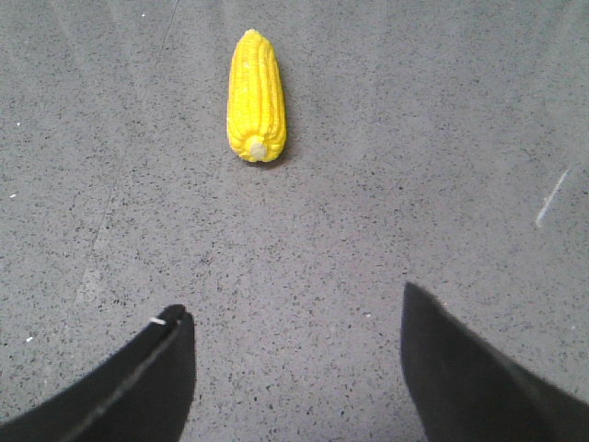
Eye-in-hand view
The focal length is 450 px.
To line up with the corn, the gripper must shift left.
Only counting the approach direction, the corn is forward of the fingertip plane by 290 millimeters.
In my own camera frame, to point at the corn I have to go up.
